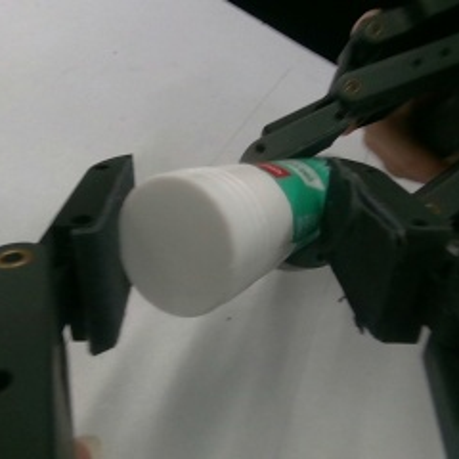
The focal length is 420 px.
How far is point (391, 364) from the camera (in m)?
0.212
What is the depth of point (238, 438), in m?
0.160
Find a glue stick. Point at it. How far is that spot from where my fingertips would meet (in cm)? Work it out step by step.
Where the fingertips would meet: at (221, 211), depth ≈ 10.8 cm
Glue stick: at (215, 222), depth ≈ 8.4 cm
Forward = object depth - fingertip depth = 8.4 - 10.8 = -2.4 cm
Right of the fingertips ≈ -0.2 cm
Down from the fingertips ≈ 0.3 cm
Straight-line distance = √(forward² + right² + down²) = √((-2.4)² + (-0.2)² + 0.3²) = 2.4 cm
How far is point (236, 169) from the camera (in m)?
0.098
